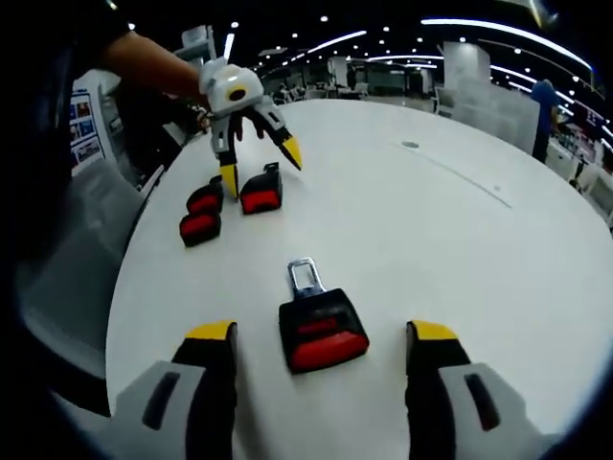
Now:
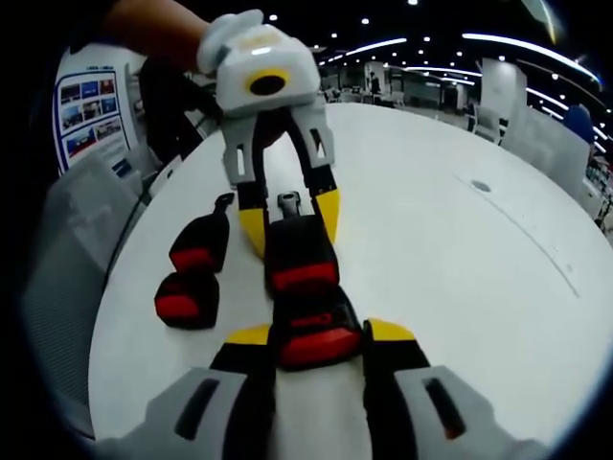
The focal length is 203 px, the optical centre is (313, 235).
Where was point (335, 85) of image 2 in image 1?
[300, 84]
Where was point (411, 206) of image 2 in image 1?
[345, 163]
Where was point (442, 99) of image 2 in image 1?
[407, 85]
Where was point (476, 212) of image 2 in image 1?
[400, 161]
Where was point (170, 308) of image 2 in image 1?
[190, 228]
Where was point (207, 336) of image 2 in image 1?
[213, 245]
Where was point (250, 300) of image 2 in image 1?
[240, 221]
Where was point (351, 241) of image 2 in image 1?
[301, 185]
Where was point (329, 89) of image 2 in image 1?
[294, 88]
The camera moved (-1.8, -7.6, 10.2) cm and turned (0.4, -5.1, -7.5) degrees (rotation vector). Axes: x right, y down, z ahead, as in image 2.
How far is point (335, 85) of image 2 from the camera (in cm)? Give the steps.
Match in image 1: (300, 84)
Lens distortion: too large to triangulate
Depth by eye ≈ 498.6 cm
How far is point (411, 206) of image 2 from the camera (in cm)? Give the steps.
Match in image 1: (345, 163)
Lens distortion: too large to triangulate
Depth by eye ≈ 22.1 cm
